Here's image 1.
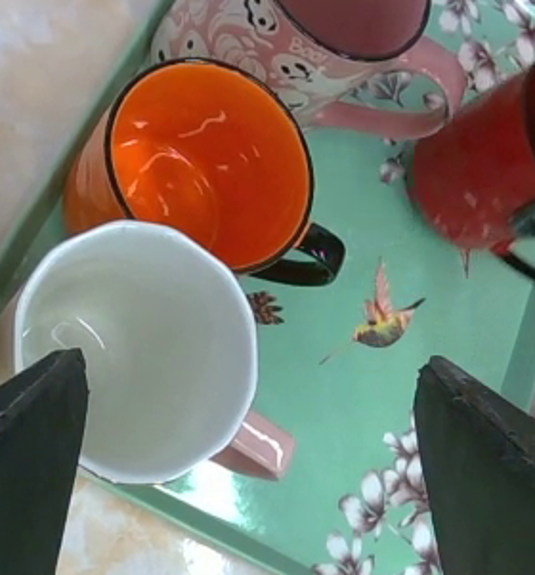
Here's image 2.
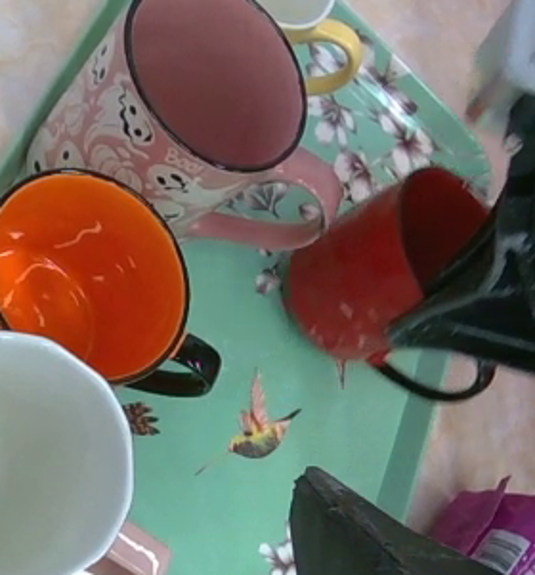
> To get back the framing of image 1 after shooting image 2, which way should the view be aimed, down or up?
down
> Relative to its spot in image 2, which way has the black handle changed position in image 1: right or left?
right
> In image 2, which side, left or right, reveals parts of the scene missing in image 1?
right
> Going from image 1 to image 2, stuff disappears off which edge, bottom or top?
bottom
